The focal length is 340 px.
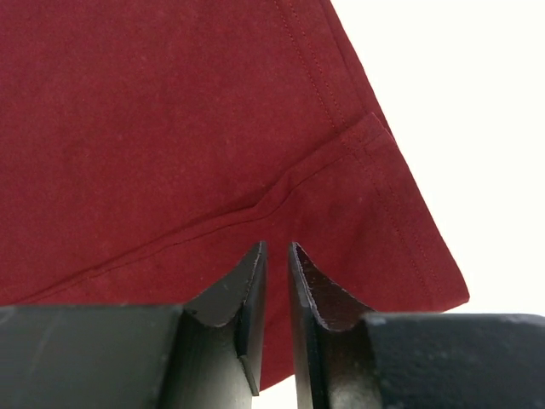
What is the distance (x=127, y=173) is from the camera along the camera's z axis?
0.20 metres

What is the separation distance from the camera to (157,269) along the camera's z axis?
0.20 meters

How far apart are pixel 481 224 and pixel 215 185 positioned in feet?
0.50

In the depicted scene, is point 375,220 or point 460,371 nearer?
point 460,371

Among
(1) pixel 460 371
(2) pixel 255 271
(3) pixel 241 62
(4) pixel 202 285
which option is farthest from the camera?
(4) pixel 202 285

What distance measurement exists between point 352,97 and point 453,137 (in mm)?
60

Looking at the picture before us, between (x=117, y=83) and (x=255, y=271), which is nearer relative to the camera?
(x=255, y=271)

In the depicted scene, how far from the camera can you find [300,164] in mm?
186

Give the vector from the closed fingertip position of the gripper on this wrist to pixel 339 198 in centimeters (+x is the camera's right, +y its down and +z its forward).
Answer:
(3.5, -2.4, 3.7)

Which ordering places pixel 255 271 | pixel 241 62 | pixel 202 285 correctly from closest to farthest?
pixel 255 271 → pixel 241 62 → pixel 202 285

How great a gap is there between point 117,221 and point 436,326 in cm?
20.2

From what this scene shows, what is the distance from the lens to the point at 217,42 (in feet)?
0.59

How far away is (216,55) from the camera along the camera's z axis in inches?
7.15

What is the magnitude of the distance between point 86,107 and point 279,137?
11.2 centimetres

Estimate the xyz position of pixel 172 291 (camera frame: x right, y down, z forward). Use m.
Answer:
(-0.066, 0.051, 0.208)

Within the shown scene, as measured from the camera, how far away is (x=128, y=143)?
19.2cm

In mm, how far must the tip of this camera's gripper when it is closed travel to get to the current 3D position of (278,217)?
44

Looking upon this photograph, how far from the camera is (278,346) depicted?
0.20m

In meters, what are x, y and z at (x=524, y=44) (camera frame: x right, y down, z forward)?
(0.127, -0.086, 0.172)

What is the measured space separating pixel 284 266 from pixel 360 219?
5.1 centimetres

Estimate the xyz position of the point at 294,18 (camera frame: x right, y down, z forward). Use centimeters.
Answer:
(0.8, -10.2, 17.6)

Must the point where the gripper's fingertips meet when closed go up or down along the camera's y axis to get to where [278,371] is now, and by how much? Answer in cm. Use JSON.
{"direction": "down", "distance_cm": 8.2}

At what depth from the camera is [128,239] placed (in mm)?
202

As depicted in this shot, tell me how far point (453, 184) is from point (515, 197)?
36 mm

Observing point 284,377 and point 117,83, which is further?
point 284,377

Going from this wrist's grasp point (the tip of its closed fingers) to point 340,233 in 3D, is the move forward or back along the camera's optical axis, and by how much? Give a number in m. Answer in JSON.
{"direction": "forward", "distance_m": 0.040}

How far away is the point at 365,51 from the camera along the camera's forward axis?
0.18m
